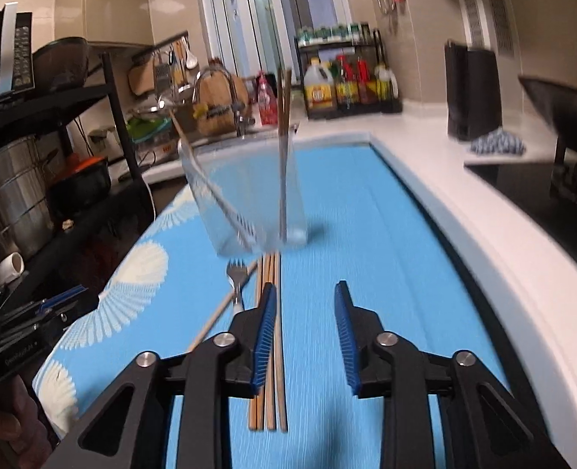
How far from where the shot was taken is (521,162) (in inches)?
13.45

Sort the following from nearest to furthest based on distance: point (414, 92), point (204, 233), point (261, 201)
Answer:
1. point (261, 201)
2. point (204, 233)
3. point (414, 92)

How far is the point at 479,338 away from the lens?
179mm

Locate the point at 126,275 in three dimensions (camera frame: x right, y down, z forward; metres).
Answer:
(-0.275, 0.071, 0.381)

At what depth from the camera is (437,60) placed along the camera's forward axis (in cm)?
64.6

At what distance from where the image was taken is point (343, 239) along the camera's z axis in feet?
1.179

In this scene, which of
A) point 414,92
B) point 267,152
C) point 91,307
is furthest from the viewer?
point 414,92

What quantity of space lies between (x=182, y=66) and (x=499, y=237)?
151.0 centimetres

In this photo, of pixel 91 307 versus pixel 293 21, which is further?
pixel 293 21

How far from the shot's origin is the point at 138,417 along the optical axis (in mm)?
45

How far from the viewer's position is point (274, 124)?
1.205 m

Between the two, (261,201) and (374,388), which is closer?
(374,388)

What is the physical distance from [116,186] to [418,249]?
3.274 feet

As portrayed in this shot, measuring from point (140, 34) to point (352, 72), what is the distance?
1.136 m

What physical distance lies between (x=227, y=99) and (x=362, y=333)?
1.259 m

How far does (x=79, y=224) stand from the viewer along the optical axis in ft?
1.891

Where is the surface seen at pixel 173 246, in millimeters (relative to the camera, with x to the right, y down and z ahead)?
(-208, 23, 442)

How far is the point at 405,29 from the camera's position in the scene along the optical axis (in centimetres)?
65.4

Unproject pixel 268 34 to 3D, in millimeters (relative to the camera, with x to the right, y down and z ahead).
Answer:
(-129, -1082, 1126)

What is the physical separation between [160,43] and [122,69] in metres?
0.272

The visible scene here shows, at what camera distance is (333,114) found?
1056 millimetres

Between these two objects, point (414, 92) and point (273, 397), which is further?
point (414, 92)

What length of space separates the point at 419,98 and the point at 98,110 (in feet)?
4.690
